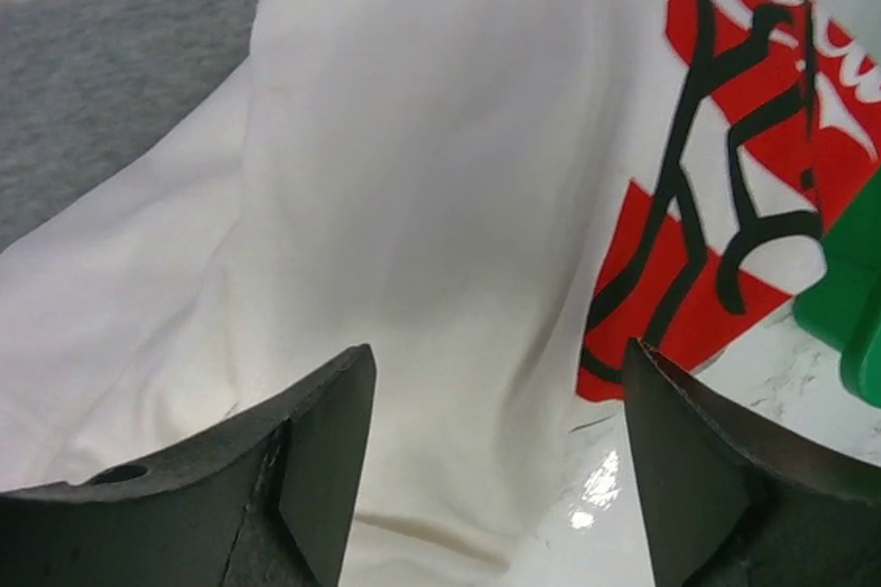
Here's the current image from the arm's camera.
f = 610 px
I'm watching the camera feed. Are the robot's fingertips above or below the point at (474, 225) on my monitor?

Below.

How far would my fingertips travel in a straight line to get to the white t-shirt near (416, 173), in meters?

0.055 meters.

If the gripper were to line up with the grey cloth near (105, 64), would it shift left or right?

Left.

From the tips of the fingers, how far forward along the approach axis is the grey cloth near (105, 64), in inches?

3.8 inches.

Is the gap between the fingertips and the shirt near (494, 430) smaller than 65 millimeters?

Yes.

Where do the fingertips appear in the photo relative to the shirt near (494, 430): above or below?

Above.

